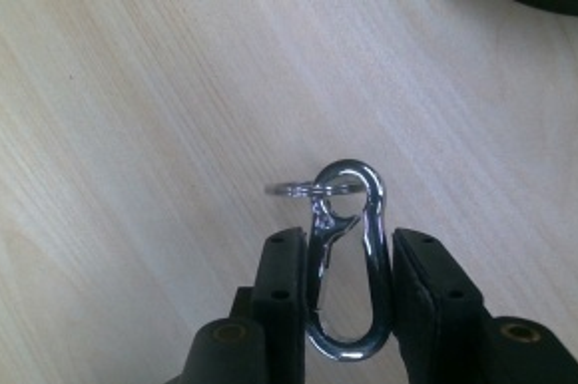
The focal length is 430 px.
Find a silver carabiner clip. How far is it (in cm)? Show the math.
Location: (347, 176)
Edge pixels: (321, 174), (372, 354)
Apparent span = sqrt((372 - 321)^2 + (354 - 174)^2) = 187 px
True span ≈ 4.8 cm
Depth = focal length * true span / apparent span = 430 * 4.8 / 187 = 11.0 cm
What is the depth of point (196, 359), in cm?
6.5
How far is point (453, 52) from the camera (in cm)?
13.4
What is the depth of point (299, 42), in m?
0.137
